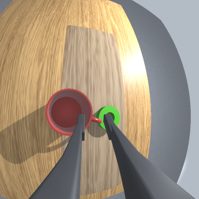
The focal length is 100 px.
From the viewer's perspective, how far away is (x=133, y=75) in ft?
1.17

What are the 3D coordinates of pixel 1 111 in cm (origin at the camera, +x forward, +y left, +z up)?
(16.4, 26.2, -3.6)

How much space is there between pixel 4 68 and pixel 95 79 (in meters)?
0.29

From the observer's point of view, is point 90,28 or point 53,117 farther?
point 90,28

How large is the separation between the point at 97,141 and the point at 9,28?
0.52 meters

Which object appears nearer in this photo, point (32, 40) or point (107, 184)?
point (32, 40)

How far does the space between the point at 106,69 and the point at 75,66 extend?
10.2 cm

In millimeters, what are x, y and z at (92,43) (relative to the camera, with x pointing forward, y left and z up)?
(304, 18, 196)

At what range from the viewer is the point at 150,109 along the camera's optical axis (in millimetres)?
372

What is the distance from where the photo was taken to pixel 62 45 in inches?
10.26

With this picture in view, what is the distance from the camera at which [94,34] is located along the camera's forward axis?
31.5cm

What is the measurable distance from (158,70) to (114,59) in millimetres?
2001

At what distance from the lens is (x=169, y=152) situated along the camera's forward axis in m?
1.76

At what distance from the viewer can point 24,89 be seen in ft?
0.66

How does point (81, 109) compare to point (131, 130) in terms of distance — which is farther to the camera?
point (131, 130)

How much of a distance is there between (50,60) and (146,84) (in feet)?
1.21

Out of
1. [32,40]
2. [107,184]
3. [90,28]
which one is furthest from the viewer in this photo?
[90,28]

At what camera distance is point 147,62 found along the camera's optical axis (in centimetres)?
168.2

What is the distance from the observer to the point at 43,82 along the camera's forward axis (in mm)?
226

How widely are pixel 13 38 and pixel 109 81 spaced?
37.2 cm

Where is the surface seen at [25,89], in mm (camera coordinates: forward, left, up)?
(203, 194, 28)

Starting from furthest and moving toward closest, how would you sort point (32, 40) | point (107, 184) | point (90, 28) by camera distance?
point (90, 28), point (107, 184), point (32, 40)

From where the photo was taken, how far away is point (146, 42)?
6.084 ft
